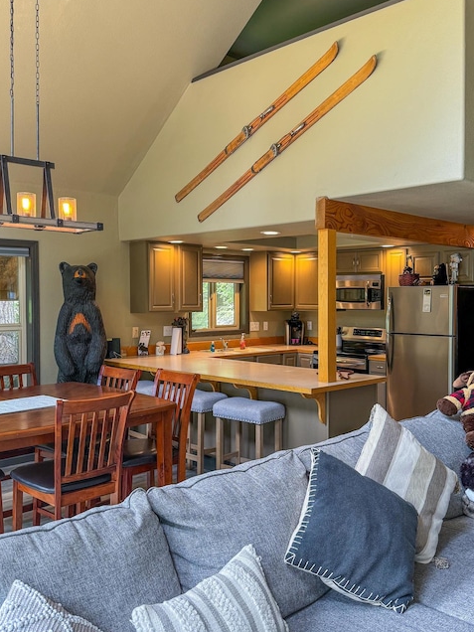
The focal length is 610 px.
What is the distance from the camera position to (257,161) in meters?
4.81

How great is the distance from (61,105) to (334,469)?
3907mm

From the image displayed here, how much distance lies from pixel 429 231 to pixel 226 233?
5.75 ft

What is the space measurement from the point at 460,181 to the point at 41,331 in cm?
378

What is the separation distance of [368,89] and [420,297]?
7.61ft

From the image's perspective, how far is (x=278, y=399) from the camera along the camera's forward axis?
15.6ft

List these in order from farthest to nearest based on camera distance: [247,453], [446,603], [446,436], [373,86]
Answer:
1. [247,453]
2. [373,86]
3. [446,436]
4. [446,603]

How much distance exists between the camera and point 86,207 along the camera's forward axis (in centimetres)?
594

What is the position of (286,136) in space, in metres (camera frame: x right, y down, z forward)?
(0.37, -1.34, 4.56)

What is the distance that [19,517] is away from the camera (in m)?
3.30

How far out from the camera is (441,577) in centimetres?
210

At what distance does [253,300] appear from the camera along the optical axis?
7676 millimetres

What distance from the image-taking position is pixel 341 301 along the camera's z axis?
726 centimetres

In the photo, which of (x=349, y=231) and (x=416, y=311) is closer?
(x=349, y=231)

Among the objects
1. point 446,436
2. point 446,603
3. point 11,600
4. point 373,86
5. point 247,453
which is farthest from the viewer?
point 247,453

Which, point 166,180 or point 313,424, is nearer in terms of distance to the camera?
point 313,424

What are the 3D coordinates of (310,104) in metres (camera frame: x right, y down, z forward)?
(0.54, -1.53, 4.42)

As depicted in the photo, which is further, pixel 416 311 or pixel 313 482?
pixel 416 311

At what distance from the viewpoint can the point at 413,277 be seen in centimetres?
600

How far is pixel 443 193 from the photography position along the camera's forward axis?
4.00 m

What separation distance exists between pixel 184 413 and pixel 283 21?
4.11m

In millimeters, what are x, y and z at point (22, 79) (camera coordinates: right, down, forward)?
(-1558, -1716, 4503)

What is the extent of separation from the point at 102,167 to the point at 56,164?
468mm
